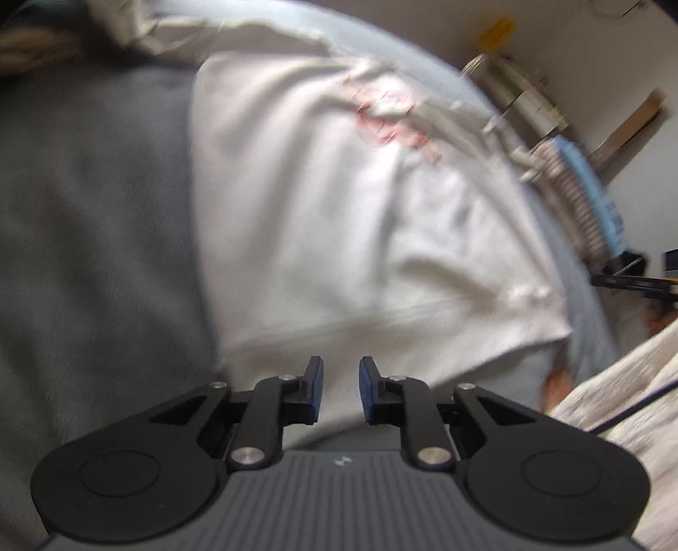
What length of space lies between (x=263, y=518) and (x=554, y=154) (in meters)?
0.796

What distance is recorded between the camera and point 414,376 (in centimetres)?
21.2

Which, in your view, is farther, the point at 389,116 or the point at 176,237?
the point at 389,116

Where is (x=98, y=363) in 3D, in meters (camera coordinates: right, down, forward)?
(-0.122, 0.037, 0.124)

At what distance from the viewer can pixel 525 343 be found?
296 mm

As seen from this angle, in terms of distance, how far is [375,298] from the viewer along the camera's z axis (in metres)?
0.223

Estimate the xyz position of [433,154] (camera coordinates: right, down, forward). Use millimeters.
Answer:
(123, -179, 378)

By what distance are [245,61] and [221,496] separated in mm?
413

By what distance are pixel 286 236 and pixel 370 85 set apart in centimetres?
36.2

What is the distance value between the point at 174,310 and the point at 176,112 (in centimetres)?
18.5

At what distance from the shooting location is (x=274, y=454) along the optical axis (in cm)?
6.2

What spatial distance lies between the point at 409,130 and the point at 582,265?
502 millimetres

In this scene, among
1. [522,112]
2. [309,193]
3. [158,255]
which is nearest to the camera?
[158,255]

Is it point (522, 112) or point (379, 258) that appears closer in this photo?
point (379, 258)

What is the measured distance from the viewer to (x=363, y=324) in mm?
209

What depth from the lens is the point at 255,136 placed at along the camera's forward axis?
241 mm

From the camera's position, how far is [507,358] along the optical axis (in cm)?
27.7

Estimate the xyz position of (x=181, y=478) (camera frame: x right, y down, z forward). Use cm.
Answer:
(-3.2, 3.8, 5.0)

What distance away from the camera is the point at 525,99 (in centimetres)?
124.4

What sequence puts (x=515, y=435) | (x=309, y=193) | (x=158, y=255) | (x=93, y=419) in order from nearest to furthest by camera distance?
(x=515, y=435) → (x=93, y=419) → (x=158, y=255) → (x=309, y=193)

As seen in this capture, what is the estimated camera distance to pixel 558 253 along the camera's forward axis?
19.54 inches

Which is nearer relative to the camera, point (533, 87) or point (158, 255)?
point (158, 255)

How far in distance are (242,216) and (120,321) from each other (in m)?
0.104
